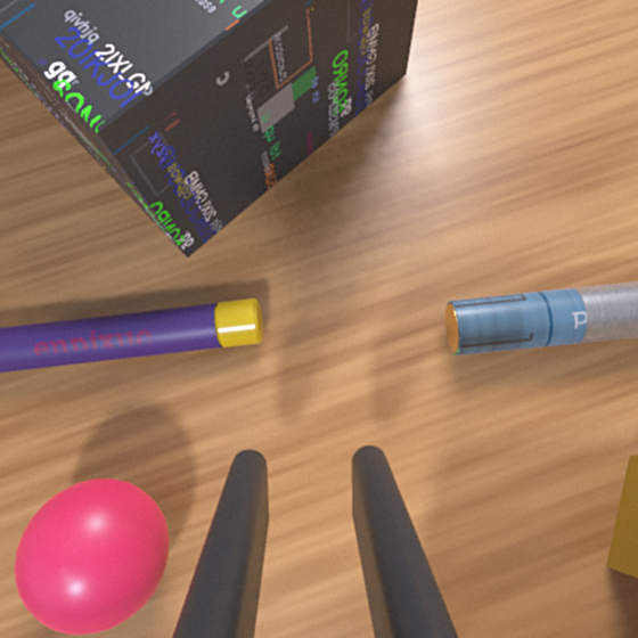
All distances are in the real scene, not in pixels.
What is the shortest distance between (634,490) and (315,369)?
0.344 feet

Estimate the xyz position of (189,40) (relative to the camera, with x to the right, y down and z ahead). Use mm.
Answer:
(-31, -68, 128)

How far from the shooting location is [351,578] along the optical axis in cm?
16.1

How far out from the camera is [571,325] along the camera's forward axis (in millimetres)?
164

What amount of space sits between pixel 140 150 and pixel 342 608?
144 millimetres

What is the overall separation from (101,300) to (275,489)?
0.302 feet

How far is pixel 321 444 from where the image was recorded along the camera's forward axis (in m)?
0.173

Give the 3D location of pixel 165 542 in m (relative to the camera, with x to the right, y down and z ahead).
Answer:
(-0.043, 0.063, 0.148)

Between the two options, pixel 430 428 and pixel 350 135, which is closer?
pixel 430 428

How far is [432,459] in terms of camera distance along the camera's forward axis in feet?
0.558

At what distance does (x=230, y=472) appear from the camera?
0.393 ft

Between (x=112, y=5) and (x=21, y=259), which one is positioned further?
(x=21, y=259)

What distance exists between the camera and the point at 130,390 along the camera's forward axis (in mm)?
181

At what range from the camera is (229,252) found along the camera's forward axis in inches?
7.64

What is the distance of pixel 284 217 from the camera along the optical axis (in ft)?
0.647

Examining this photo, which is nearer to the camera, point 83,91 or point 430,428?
point 83,91

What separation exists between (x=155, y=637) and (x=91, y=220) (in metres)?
0.145
